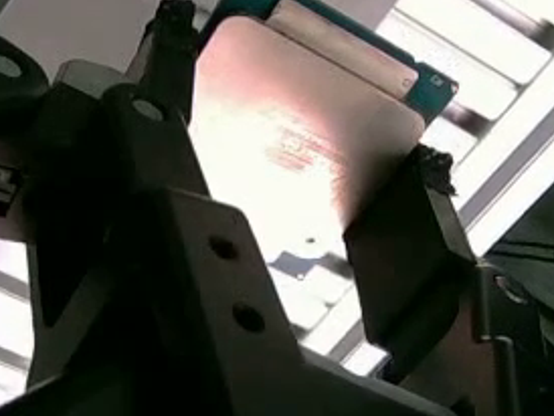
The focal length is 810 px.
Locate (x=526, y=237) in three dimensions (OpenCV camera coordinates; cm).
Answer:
(42.4, 4.9, 139.9)

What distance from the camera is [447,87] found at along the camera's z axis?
0.464ft

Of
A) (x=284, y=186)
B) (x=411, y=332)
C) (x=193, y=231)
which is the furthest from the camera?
(x=284, y=186)

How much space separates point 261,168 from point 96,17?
133 mm

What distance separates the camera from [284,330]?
80 millimetres

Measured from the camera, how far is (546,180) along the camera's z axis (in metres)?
0.312

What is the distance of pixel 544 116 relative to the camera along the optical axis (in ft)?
0.973

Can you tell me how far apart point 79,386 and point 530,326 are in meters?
0.067

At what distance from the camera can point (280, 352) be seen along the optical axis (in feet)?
0.253

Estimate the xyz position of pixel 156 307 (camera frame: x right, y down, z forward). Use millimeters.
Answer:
(-12, 10, 80)

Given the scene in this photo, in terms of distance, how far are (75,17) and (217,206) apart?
18.8 centimetres

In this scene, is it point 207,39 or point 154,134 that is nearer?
point 154,134

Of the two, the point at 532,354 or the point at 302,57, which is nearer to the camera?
the point at 532,354

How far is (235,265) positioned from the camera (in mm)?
85

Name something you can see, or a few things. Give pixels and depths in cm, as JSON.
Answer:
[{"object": "cpu", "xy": [304, 118], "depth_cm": 14.2}]

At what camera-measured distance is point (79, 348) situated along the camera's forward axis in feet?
0.302

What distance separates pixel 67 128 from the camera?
0.109m

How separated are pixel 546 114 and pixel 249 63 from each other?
0.191 m
